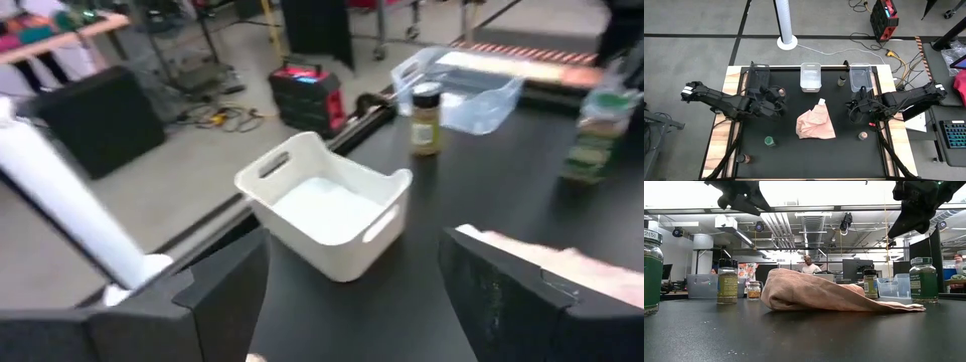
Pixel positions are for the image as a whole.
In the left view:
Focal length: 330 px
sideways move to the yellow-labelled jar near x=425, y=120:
right by 0.136m
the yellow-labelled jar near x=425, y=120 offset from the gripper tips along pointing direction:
0.386m
